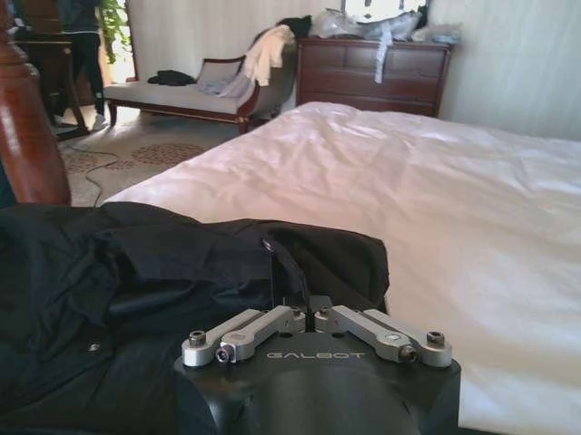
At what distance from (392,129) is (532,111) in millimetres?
2400

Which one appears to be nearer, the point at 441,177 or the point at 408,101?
the point at 441,177

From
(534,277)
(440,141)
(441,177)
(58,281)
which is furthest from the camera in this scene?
(440,141)

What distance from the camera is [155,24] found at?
3.824 meters

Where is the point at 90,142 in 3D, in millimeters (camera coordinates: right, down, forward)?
(-1718, -675, 3096)

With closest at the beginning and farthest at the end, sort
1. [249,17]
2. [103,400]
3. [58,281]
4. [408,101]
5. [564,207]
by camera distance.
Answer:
[103,400], [58,281], [564,207], [408,101], [249,17]

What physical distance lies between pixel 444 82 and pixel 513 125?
33.30 inches

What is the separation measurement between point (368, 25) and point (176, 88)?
6.098 ft

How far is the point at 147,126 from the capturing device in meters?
3.680

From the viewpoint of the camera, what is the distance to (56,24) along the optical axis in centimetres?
325.6

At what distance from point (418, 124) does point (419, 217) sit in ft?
2.576

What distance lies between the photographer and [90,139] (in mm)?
3209

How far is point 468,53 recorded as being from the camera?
287.6 centimetres

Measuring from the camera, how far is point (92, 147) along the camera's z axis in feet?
9.818

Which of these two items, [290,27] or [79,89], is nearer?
[290,27]

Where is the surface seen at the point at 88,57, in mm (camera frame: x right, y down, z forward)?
(-1858, -1526, 3309)

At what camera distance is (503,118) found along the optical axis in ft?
9.740

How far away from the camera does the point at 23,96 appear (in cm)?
63.0

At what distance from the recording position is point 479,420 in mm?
309

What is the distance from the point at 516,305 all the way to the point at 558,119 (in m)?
3.200

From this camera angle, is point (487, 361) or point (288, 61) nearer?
point (487, 361)

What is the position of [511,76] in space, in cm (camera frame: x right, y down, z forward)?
(181.2, -115.4, 283.4)

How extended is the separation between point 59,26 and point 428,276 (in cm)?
406.7
